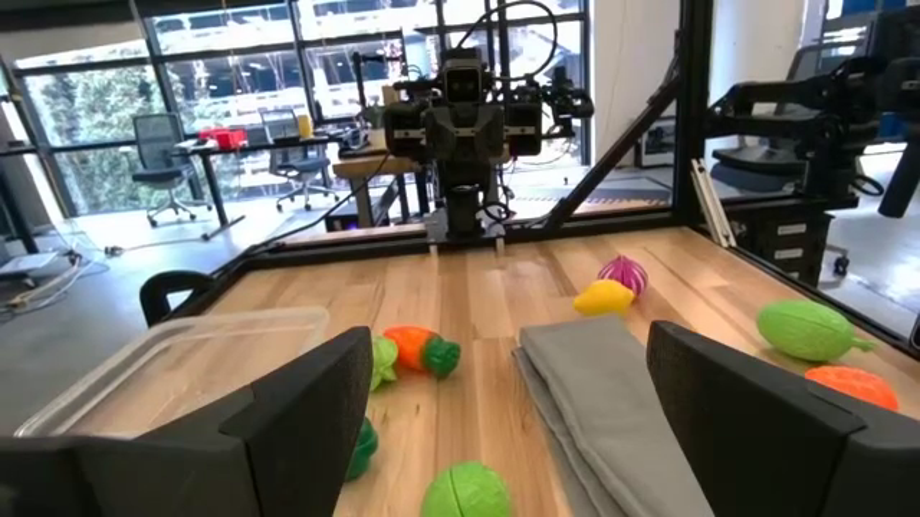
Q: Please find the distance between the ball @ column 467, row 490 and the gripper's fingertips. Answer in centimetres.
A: 18.2 centimetres
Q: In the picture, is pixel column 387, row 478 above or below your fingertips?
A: below
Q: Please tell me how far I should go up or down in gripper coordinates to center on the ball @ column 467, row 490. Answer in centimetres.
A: 15.0 centimetres down
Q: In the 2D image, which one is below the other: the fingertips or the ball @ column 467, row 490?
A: the ball @ column 467, row 490
